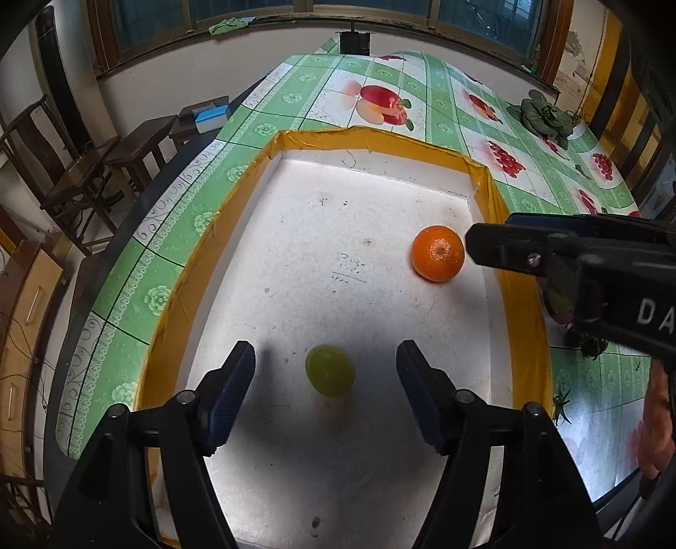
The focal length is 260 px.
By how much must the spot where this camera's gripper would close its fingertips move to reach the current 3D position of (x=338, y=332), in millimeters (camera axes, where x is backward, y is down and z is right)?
(-16, -3, 8)

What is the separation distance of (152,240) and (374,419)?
7.16 inches

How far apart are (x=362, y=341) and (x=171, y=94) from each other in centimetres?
170.0

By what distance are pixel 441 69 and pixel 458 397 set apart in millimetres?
583

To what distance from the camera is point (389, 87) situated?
283 millimetres

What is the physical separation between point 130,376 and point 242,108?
0.275 metres

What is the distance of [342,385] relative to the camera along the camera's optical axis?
117 mm

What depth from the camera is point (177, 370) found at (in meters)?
0.115

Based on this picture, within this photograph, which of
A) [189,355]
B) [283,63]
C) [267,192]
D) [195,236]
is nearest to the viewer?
[189,355]

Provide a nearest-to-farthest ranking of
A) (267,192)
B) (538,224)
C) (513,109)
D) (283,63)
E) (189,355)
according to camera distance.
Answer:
(538,224)
(189,355)
(267,192)
(283,63)
(513,109)

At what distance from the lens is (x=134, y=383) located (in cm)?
11.6

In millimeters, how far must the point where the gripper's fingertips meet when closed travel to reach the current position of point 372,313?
39

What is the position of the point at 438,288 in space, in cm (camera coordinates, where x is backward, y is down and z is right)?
(-16.4, 0.8, 7.6)

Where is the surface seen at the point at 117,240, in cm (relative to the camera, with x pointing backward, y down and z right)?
(-18.0, -3.3, -18.9)

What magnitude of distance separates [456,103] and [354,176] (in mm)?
310

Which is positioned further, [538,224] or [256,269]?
[256,269]

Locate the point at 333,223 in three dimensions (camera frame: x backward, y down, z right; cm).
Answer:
(-18.7, -3.9, 0.6)

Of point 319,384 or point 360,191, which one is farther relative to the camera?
point 360,191

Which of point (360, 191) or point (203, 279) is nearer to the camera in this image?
point (203, 279)

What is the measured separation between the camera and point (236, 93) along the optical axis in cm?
108.6

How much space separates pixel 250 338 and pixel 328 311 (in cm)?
4.8

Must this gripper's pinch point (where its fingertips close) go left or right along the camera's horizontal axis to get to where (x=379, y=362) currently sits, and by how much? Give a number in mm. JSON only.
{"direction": "right", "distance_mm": 31}

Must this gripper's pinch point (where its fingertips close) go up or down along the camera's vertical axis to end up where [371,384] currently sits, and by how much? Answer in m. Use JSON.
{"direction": "down", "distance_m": 0.024}

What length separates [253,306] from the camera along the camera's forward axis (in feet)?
0.495

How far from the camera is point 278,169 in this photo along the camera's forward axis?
212 millimetres

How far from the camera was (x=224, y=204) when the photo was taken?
14.3 cm

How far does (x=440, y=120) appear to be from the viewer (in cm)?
29.7
